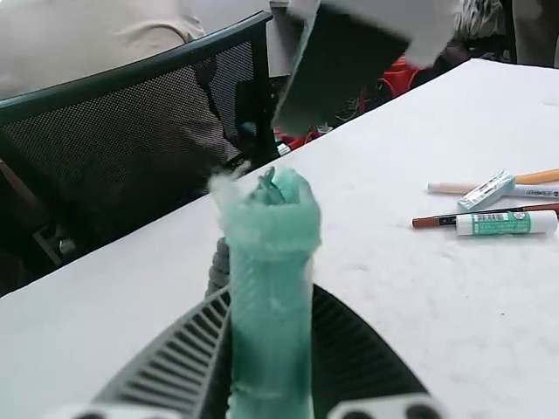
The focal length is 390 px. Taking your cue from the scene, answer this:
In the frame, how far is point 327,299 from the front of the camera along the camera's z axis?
0.12 m

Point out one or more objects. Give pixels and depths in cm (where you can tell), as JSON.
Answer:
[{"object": "black mesh chair", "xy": [131, 149]}, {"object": "green pouch", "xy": [271, 226], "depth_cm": 9.9}]

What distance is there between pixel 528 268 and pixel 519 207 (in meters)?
0.07

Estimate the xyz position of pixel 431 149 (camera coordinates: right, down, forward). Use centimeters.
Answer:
(20.2, -8.1, 52.6)

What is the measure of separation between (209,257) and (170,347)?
0.36 m

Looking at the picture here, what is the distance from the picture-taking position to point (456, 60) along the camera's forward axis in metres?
1.75

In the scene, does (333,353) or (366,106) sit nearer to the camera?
(333,353)

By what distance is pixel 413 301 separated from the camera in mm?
338

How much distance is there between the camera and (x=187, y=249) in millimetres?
473

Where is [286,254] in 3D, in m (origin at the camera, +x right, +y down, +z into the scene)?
(0.001, 0.011, 0.100)

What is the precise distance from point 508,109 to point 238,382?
0.59 meters

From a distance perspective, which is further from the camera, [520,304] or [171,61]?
[171,61]

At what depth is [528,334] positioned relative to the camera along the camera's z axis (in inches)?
11.38

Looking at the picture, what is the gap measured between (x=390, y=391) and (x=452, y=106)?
60.5 cm

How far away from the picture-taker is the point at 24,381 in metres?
0.37

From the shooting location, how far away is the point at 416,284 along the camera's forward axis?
353mm

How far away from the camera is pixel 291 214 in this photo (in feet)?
0.33

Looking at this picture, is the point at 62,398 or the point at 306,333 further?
the point at 62,398
